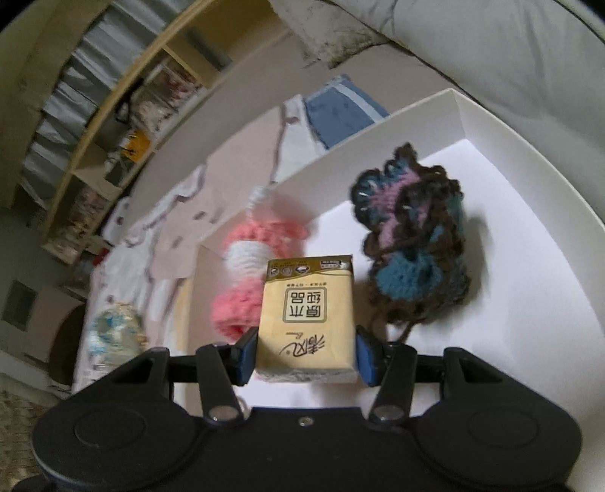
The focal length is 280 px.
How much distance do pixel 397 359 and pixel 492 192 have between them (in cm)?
15.3

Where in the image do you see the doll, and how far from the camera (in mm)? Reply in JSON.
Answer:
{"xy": [250, 265], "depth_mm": 206}

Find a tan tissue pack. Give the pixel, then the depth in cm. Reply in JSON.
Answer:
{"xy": [308, 318], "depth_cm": 13.3}

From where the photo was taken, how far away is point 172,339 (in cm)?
30.3

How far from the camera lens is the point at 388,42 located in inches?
15.90

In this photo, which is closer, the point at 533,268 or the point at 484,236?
the point at 533,268

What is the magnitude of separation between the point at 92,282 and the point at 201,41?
1004 mm

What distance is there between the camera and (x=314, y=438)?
0.160 ft

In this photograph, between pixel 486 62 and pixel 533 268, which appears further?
pixel 486 62

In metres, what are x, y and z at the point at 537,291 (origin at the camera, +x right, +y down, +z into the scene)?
(0.131, 0.017, 0.122)

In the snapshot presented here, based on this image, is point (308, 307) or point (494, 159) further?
point (494, 159)

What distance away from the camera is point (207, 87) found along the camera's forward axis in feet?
2.67

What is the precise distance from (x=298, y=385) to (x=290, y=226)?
0.13 meters

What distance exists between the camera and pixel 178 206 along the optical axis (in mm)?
468

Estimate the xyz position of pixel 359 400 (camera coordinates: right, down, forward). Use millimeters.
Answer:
(31, 84, 155)

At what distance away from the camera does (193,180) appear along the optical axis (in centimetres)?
46.6

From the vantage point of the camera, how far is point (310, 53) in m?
0.52

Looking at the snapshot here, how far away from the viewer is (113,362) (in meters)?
0.30

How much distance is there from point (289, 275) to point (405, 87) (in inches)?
12.18
